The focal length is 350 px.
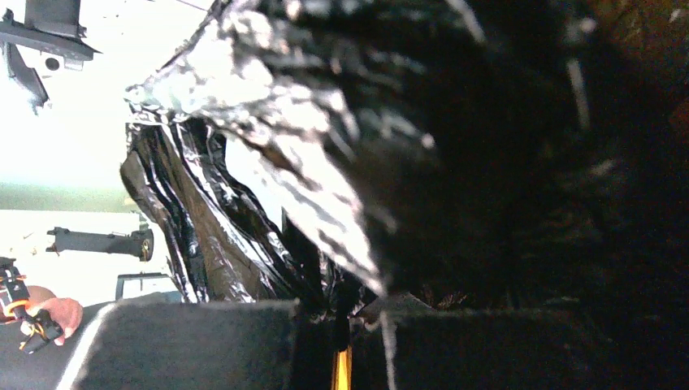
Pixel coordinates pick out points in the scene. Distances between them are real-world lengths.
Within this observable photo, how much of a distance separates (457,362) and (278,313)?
17 millimetres

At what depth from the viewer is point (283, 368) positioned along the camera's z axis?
3.1 centimetres

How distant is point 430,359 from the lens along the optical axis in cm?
3.0

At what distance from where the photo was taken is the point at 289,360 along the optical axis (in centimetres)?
3.2

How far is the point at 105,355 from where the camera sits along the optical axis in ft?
0.099

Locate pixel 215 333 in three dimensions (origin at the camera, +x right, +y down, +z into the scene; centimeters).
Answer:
(-1.2, 1.3, 3.2)

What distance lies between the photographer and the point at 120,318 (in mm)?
32

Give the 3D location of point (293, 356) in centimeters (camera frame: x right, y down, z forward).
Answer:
(-0.5, 1.5, 3.3)

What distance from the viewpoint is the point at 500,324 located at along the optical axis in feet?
0.107

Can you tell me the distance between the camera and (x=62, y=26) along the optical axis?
0.377 m

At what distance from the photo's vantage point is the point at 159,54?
1.353ft

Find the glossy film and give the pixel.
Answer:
[269,162]
